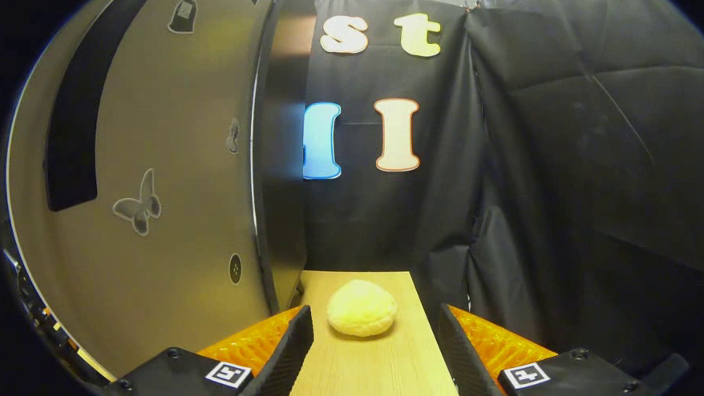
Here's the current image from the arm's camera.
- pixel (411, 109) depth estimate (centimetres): 86.1
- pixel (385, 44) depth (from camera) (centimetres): 83.6
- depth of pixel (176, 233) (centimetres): 17.9
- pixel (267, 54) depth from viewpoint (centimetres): 32.2
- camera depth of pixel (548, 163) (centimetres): 50.0
